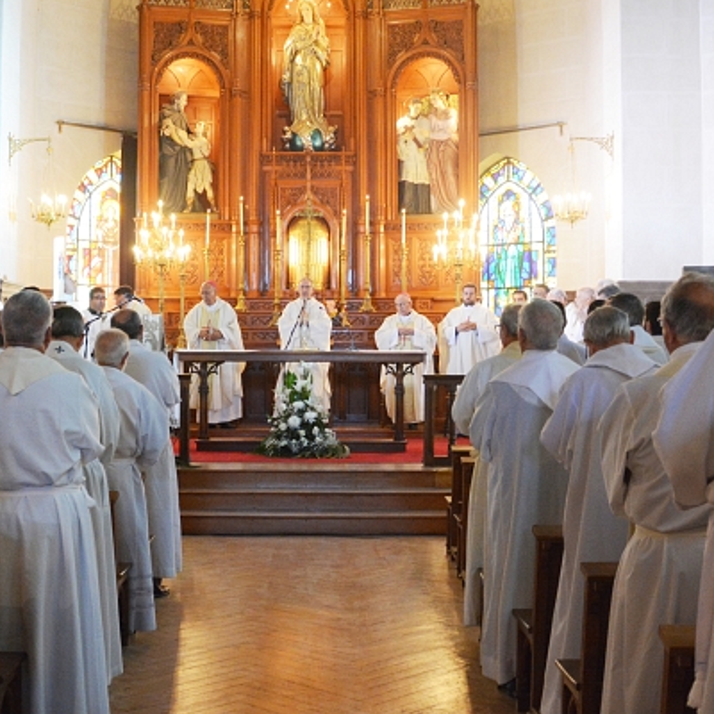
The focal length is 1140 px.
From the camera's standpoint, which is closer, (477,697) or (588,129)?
(477,697)

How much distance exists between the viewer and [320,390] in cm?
1347

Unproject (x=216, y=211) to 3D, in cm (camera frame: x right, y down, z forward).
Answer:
(-196, -204, 1583)

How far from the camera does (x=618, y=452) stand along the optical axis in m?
3.71

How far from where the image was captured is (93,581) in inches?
182

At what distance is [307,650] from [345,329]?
906 cm

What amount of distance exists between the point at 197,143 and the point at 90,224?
6.64 ft

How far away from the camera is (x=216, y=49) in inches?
625

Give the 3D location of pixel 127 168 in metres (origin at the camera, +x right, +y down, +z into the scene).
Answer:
(-3.37, -2.77, 16.56)

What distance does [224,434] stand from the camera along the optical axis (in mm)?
12523

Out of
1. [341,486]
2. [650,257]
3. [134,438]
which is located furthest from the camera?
[650,257]

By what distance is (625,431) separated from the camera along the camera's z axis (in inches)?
145

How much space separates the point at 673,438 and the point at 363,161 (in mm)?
13248

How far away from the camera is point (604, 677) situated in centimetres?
396

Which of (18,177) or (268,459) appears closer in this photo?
(268,459)

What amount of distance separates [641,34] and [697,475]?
12402 millimetres

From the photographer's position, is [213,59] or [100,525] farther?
[213,59]

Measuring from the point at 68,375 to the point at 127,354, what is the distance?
232 cm

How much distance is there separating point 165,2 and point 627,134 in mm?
6725

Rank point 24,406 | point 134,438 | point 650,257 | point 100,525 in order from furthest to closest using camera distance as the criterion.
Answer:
point 650,257 → point 134,438 → point 100,525 → point 24,406

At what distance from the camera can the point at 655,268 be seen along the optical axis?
1418 centimetres

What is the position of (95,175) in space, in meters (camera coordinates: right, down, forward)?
(-3.83, -2.66, 16.48)

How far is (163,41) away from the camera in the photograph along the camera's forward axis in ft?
51.7
